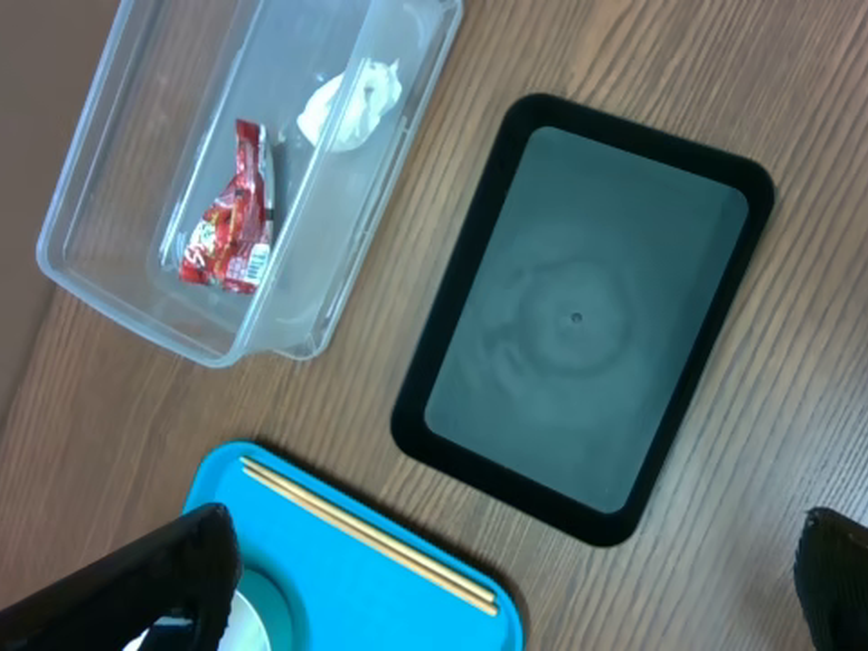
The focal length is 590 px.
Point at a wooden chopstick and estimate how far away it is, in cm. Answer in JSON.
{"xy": [360, 530], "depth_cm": 46.6}
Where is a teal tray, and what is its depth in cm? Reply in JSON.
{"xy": [364, 604], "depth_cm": 47.1}
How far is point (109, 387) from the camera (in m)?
0.532
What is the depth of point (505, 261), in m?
0.442
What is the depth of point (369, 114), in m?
0.432
